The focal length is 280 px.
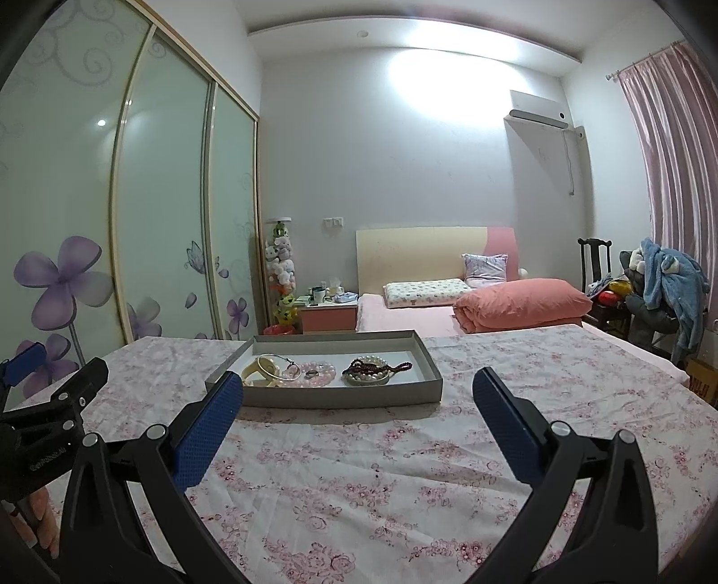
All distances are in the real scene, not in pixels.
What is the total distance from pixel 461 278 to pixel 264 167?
82.09 inches

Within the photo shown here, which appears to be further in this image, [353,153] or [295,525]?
[353,153]

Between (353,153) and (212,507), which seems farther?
(353,153)

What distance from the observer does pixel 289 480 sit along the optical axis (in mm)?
211

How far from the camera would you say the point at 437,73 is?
2.087 m

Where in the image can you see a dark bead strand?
(382, 369)

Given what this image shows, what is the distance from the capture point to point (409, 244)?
7.608ft

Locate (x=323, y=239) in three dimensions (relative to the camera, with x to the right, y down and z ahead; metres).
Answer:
(-0.313, -0.462, 2.414)

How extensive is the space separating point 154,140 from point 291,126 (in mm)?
1574

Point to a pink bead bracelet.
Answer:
(314, 373)

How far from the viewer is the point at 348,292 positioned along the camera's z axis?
238.1 cm

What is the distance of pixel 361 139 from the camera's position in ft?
7.406

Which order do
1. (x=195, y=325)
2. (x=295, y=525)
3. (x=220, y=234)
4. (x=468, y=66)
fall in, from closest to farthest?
(x=295, y=525) → (x=195, y=325) → (x=220, y=234) → (x=468, y=66)

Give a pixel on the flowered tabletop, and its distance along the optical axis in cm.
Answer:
(404, 472), 21.7 cm

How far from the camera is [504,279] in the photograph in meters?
2.190

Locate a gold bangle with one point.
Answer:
(263, 364)

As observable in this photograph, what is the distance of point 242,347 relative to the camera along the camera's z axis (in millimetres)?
480

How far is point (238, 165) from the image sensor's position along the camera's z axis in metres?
1.957

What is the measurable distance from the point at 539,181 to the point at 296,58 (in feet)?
9.342

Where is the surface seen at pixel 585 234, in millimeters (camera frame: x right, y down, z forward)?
(2524, -641, 2262)

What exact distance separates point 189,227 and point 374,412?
61.73 inches
